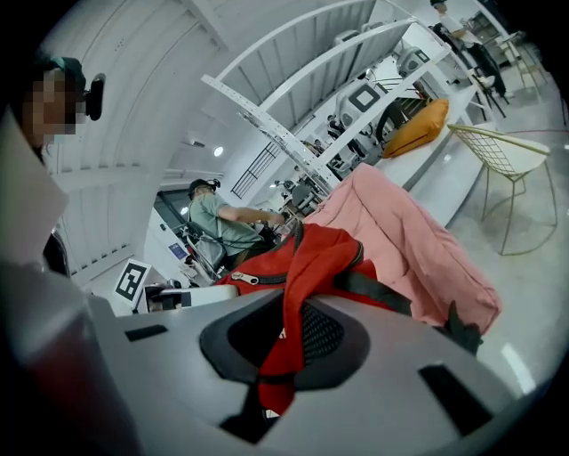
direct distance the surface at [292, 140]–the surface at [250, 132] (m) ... 6.31
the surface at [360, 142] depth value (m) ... 3.59
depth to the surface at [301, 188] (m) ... 2.55
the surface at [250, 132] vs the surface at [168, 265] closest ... surface at [168, 265]
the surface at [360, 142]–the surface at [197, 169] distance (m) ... 6.42
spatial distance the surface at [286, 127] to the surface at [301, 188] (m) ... 1.57
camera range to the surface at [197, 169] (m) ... 5.01
